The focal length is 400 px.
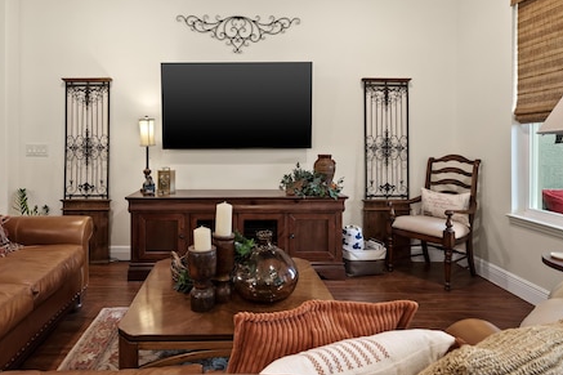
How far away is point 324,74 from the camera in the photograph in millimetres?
4008

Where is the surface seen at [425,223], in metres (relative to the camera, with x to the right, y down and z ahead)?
(1.21, 0.30, 3.51)

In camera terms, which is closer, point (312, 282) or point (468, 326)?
point (468, 326)

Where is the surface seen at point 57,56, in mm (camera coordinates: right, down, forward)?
(-2236, -1309, 3751)

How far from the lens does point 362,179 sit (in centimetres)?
411

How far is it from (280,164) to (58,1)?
8.96ft

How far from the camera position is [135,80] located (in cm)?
383

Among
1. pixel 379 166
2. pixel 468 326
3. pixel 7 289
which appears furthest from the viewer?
pixel 379 166

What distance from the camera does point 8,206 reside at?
3.69m

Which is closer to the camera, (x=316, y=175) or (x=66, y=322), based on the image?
(x=66, y=322)

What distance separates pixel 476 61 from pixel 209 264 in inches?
129

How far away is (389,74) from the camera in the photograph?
13.3 feet

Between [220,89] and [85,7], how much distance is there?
158 cm

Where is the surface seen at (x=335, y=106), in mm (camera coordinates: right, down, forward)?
(540, -827, 4046)

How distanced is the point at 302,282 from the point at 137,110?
2.66 m

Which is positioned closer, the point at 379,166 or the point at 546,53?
the point at 546,53

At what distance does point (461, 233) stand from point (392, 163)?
100 centimetres

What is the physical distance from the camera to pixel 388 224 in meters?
4.04

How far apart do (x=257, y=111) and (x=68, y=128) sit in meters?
1.89

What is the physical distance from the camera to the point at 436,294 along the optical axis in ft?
10.7

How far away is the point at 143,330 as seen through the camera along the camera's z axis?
1.55m

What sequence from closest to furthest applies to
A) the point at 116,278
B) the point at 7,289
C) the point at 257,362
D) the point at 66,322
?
the point at 257,362, the point at 7,289, the point at 66,322, the point at 116,278

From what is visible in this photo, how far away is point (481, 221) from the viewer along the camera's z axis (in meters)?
3.79
